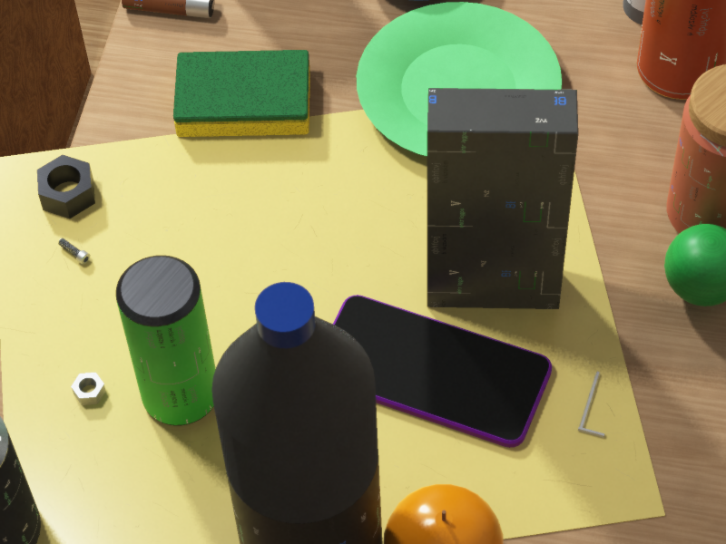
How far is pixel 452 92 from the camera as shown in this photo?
3.771 feet

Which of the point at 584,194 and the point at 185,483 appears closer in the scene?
the point at 185,483

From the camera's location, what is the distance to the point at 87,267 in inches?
52.17

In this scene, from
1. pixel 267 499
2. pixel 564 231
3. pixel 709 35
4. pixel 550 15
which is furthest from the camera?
pixel 550 15

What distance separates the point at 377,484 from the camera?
1.071m

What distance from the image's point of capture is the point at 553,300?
1284 mm

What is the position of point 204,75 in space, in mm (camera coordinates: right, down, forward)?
(-119, -147, 1390)

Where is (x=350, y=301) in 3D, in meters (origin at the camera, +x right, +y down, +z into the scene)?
(-0.009, 0.021, 1.293)

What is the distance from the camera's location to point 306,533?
104.7 cm

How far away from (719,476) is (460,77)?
37.6cm

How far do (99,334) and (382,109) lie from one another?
0.273 meters

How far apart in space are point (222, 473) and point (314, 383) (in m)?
0.294

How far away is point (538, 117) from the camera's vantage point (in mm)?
1136

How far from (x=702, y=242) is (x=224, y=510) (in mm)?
369

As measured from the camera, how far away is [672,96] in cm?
139.1

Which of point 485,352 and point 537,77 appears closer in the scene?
point 485,352

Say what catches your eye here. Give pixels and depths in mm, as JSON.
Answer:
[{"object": "hex key", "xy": [587, 408], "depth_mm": 1246}, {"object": "nut", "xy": [85, 382], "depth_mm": 1266}]

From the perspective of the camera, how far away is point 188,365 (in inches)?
46.83
